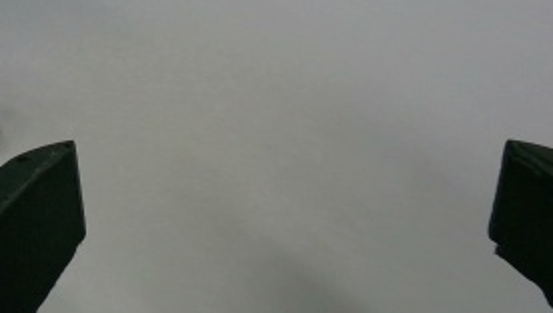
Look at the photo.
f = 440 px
Behind pixel x=431, y=271, at a greater camera distance, sits pixel x=21, y=137, by 1 inch.
The depth at pixel x=437, y=75 is 9 inches.
The distance from the camera to pixel x=447, y=155 is 7 inches.
By my estimate, pixel x=19, y=137 is 7 inches from the camera.
Pixel x=325, y=219 lies at roughly 7 inches from the camera.
The depth of pixel x=213, y=289 is 6 inches.
